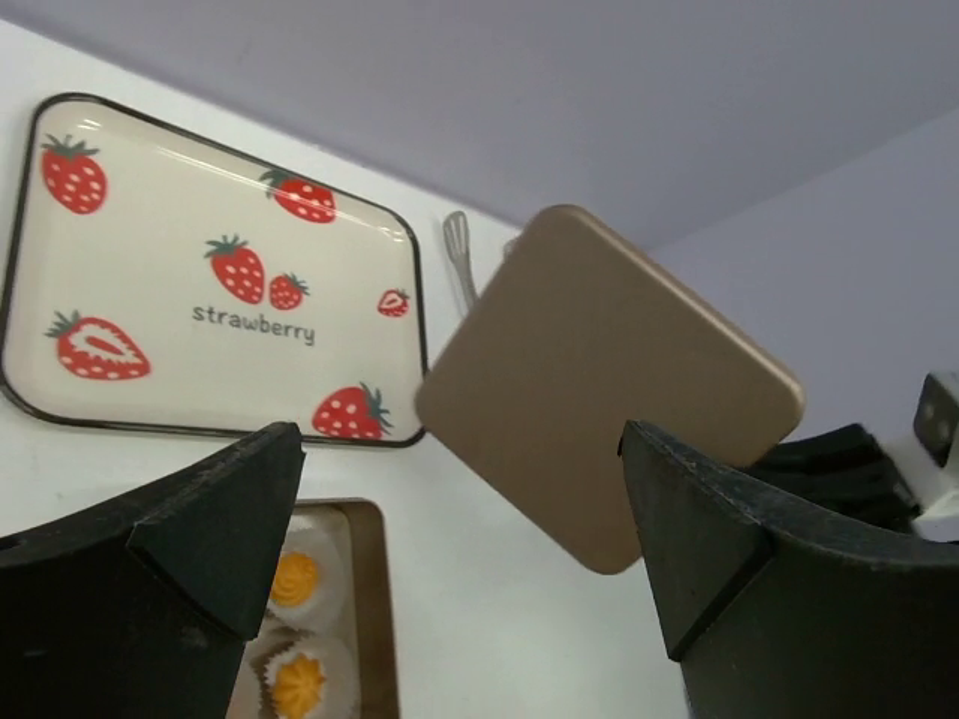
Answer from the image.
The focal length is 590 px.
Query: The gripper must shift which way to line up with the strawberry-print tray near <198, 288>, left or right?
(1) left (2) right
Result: 1
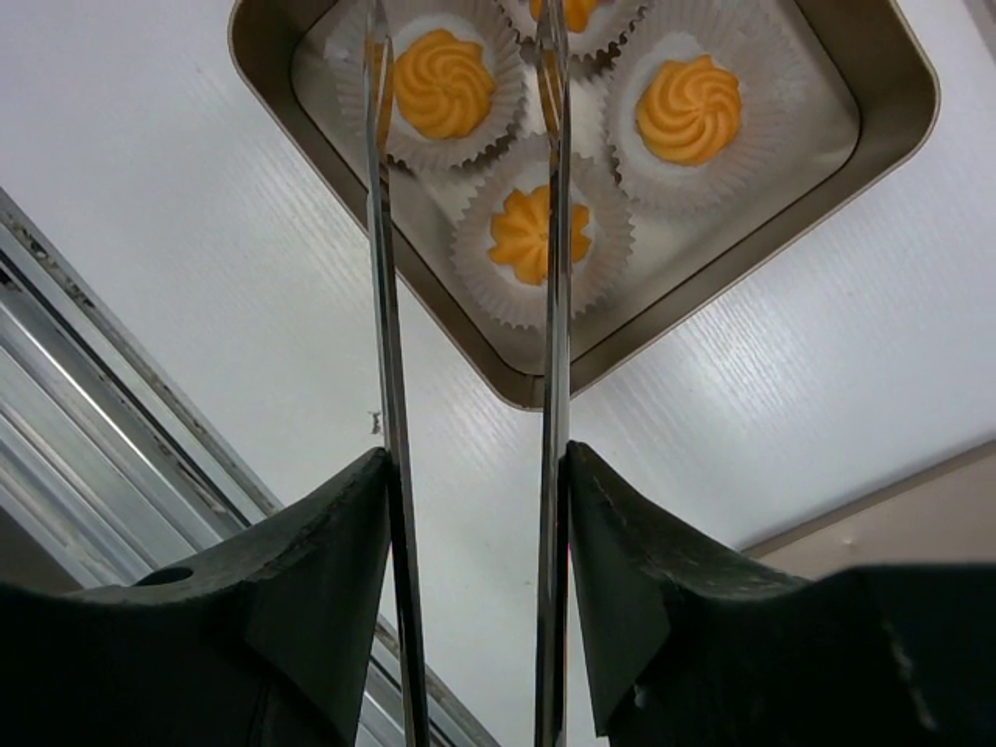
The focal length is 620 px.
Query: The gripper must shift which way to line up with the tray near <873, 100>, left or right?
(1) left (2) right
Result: 2
